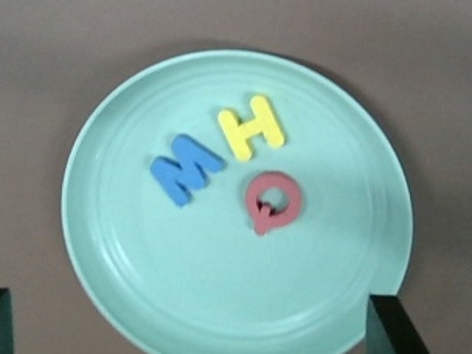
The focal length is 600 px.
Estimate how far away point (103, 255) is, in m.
0.369
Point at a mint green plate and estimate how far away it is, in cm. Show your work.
Position in the image: (221, 300)
Opposite edges: (62, 215), (410, 215)
Span in pixels = 410 - 62 = 348 px
Real span ≈ 19.7 cm
Depth = focal length × real span / span in pixels = 600 × 19.7 / 348 = 34.0 cm
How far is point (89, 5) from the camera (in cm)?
35.0
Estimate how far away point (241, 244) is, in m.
0.363
